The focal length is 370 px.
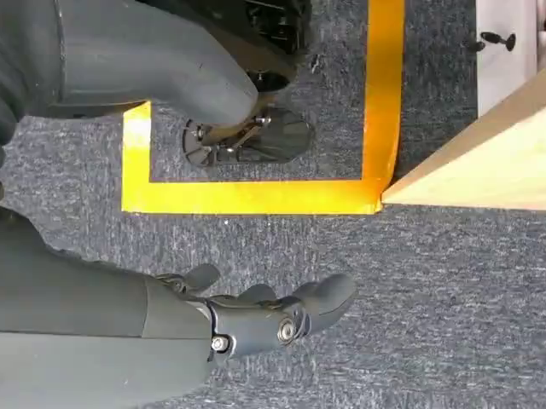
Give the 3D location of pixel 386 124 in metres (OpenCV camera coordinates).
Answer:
(0.207, -0.147, 0.690)

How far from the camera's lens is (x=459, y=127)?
2.200ft

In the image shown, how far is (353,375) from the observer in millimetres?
686

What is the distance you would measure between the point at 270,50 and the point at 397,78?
504 millimetres

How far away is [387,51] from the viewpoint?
0.691 metres

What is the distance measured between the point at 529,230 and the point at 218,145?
56.9 centimetres

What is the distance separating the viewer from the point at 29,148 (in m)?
0.822

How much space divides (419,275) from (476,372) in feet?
0.629

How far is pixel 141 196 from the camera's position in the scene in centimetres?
77.1

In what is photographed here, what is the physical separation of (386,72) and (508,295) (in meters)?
0.448

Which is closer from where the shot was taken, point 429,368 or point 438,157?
point 438,157

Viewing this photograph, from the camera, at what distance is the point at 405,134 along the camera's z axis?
685 millimetres

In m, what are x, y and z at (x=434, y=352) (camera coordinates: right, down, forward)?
(0.287, 0.264, 0.663)

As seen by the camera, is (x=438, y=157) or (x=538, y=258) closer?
(x=438, y=157)

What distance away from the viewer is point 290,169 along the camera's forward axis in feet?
2.355

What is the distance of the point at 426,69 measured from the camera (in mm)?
680

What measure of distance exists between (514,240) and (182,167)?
625 millimetres

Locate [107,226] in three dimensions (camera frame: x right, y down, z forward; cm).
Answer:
(-36.1, 4.7, 78.5)

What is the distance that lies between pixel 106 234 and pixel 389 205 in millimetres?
587

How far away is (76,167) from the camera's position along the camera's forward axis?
0.800m

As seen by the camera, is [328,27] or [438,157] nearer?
[438,157]
